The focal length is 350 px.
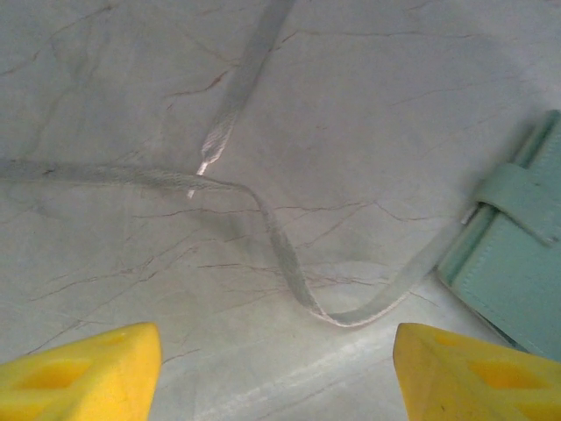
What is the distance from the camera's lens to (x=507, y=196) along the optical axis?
0.497 ft

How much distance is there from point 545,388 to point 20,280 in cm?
16.4

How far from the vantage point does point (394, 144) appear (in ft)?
0.532

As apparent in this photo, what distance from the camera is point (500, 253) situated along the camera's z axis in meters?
0.149

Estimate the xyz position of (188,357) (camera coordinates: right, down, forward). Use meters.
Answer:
(-0.036, 0.060, 0.141)

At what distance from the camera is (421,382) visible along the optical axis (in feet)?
0.262

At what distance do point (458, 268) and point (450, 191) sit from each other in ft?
0.125

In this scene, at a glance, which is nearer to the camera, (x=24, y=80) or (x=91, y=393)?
(x=91, y=393)

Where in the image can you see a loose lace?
(280, 253)

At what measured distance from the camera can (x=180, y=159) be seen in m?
0.146

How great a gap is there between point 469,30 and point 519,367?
0.169 metres

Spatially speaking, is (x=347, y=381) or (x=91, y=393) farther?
(x=347, y=381)

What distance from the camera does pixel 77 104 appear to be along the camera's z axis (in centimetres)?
14.0

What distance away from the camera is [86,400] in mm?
61

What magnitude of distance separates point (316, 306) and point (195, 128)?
9.3 cm

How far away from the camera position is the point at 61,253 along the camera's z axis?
0.136m

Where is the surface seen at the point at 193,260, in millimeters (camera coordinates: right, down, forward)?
(-34, 21, 144)

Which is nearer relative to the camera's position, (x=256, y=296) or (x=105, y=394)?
(x=105, y=394)
